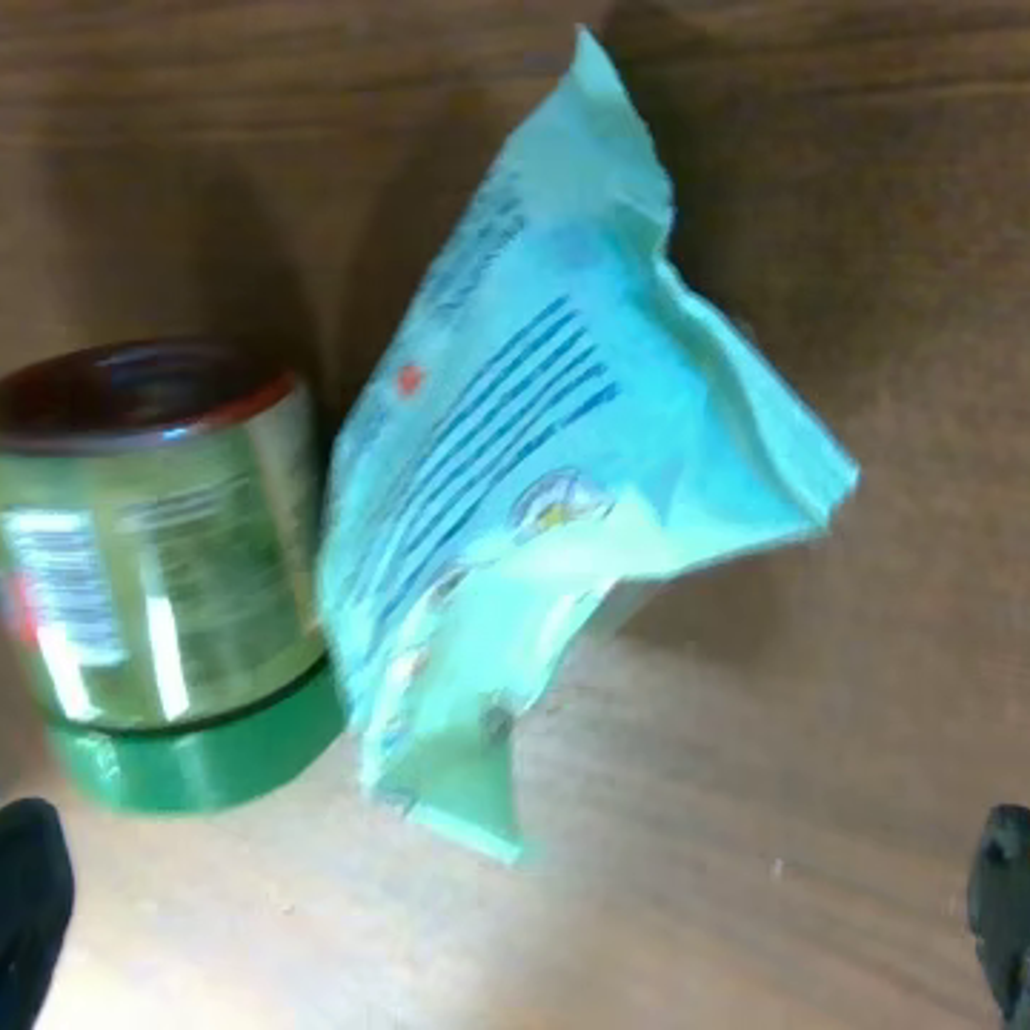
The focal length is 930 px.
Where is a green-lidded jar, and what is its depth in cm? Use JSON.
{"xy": [133, 456], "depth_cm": 15.5}
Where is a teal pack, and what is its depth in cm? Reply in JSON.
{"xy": [585, 447], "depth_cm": 11.6}
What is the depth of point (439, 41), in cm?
15.6
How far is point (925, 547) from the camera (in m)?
0.14
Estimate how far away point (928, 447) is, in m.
0.14
